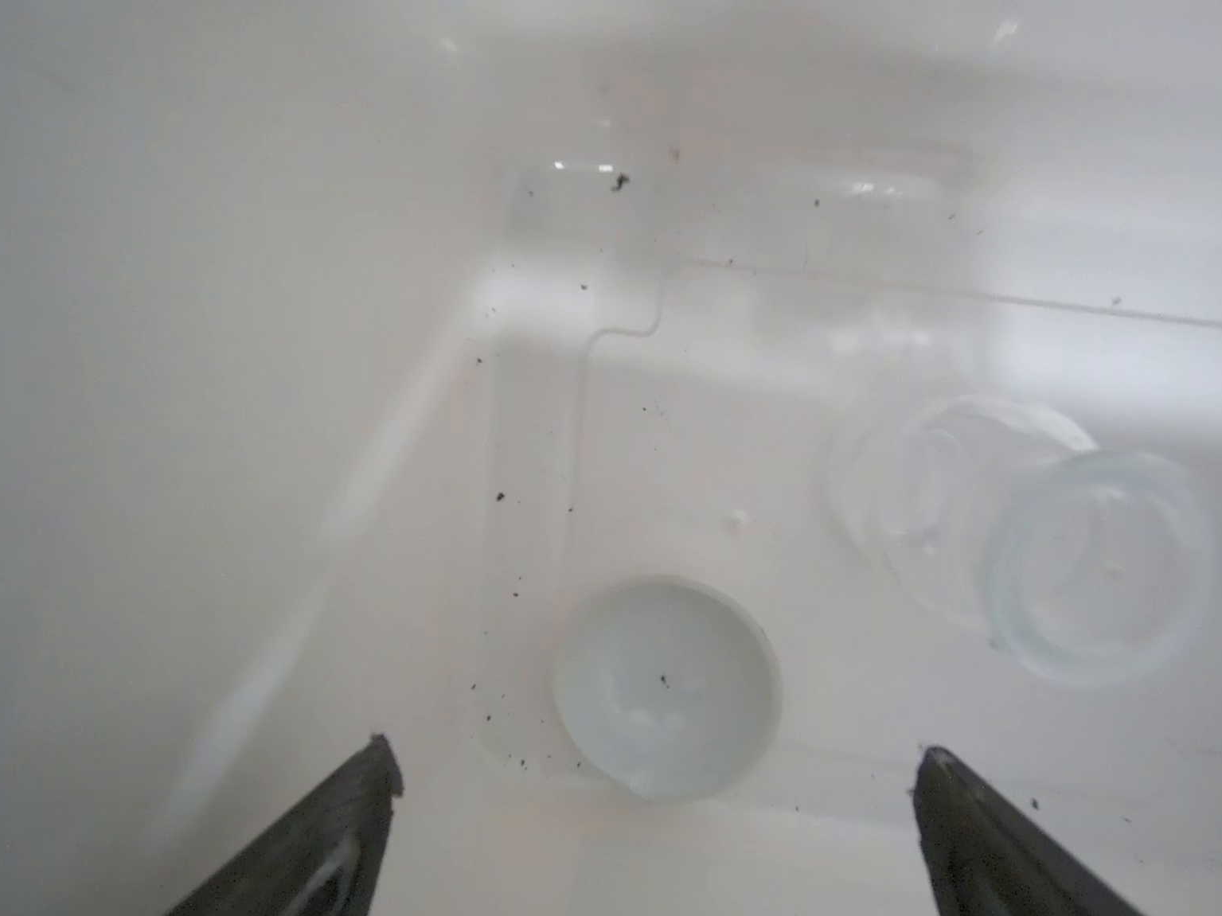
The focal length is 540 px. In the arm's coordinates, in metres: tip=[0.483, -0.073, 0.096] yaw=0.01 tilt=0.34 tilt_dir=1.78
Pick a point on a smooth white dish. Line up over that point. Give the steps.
Smooth white dish: at (667, 687)
Spot straight below the gripper: (663, 616)
Gap right in the picture ≈ 0.001 m
Gap up in the picture ≈ -0.022 m
Picture right, in the arm's axes = (cos(yaw), sin(yaw)) = (cos(0.01), sin(0.01)) = (1.000, 0.010)
Picture up, in the arm's axes = (-sin(yaw), cos(yaw)) = (-0.010, 1.000)
Move = gap right * picture right + gap up * picture up = 0.001 * (1.000, 0.010) + (-0.022) * (-0.010, 1.000) = (0.001, -0.022) m
New position = tip + move = (0.483, -0.073) + (0.001, -0.022) = (0.484, -0.095) m
Length of the move = sqrt(0.001^2 + (-0.022)^2) = 0.022 m
Lined up already (within 0.02 m)? 0.022 >= 0.02, so no
